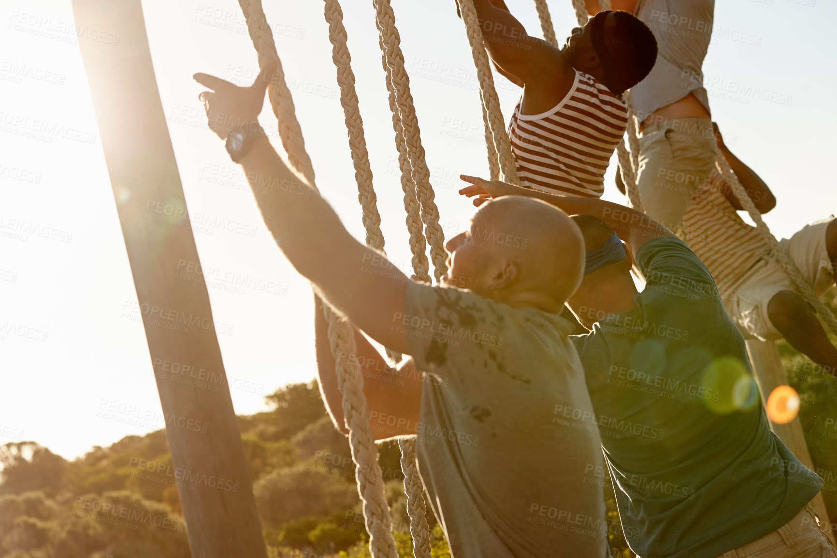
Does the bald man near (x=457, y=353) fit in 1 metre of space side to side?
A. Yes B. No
A
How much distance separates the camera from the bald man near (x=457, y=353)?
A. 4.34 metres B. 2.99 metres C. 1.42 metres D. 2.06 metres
C
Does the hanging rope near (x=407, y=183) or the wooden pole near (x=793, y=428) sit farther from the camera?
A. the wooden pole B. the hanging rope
A
